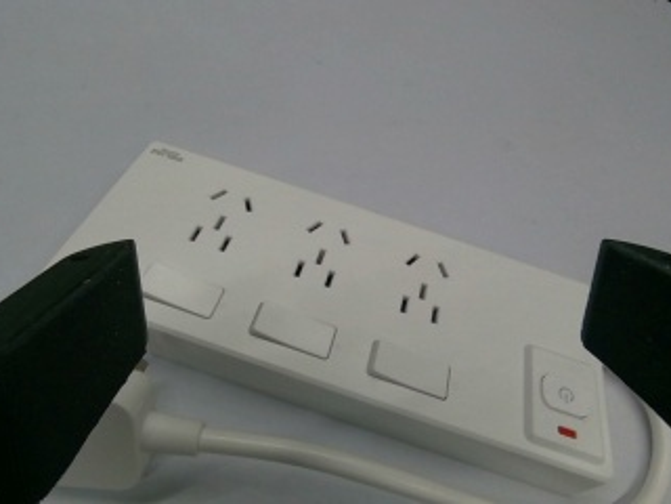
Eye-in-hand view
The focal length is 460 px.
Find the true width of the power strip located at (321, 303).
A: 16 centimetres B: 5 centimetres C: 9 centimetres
C
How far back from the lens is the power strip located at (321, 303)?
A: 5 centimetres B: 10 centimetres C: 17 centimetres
C
